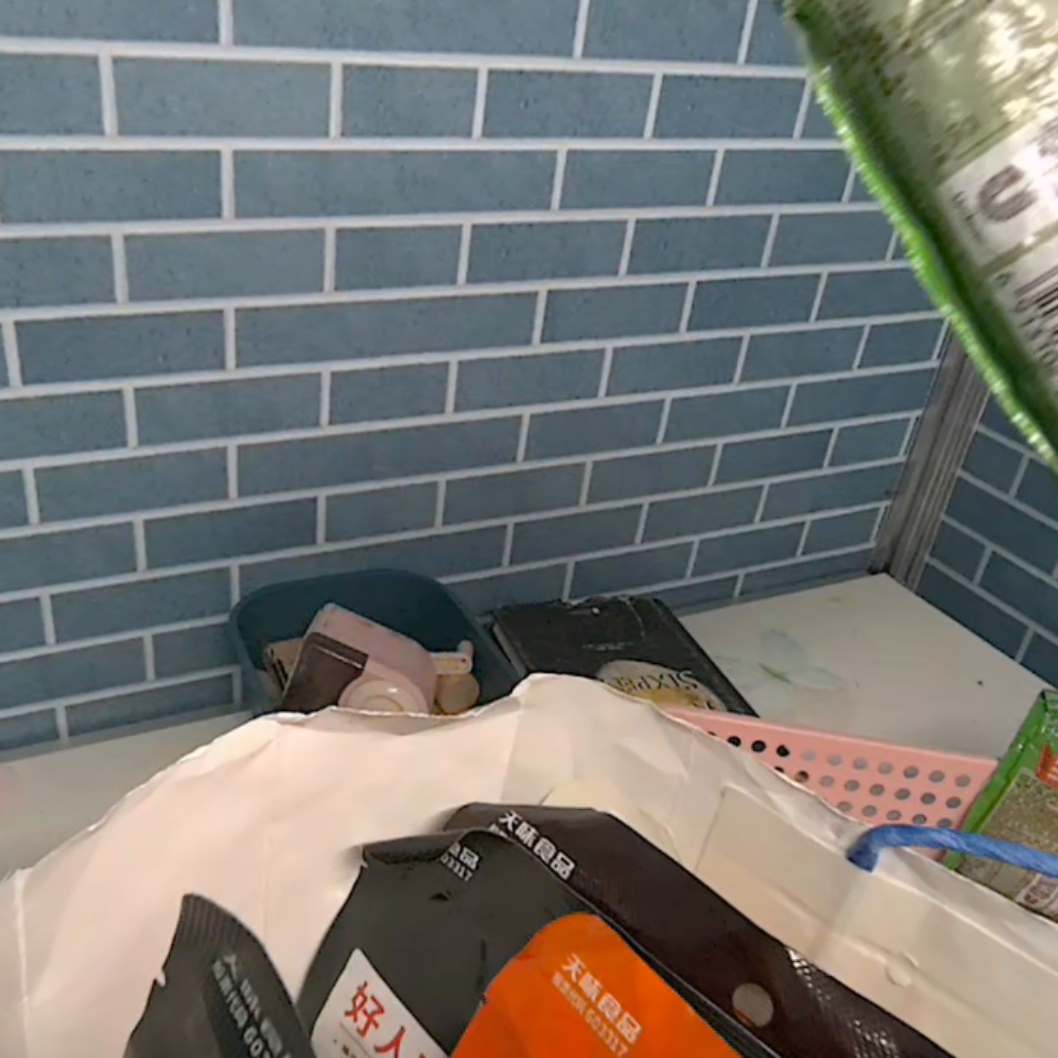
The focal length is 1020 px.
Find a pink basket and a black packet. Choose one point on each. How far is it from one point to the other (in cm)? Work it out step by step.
Pink basket: pixel (882, 783), depth: about 61.2 cm
Black packet: pixel (608, 637), depth: about 77.4 cm
Difference across the image: about 15.6 cm
Depth difference = 77.4 - 61.2 = 16.2 cm
Straight-line distance = sqrt(difference across the image^2 + depth difference^2) = sqrt(15.6^2 + 16.2^2) = 22.5 cm
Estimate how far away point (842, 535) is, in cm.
96.7
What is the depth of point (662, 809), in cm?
27.7
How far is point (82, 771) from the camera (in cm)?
63.9
